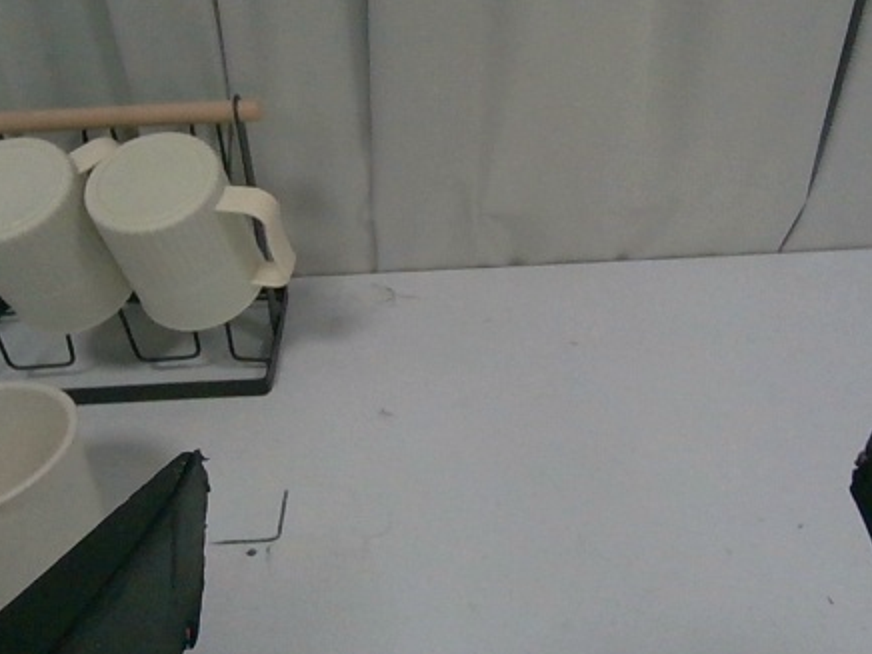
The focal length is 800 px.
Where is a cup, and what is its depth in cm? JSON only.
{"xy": [165, 207], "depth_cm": 42.6}
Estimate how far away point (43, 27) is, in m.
0.510
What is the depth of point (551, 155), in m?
0.586
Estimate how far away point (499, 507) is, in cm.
43.3
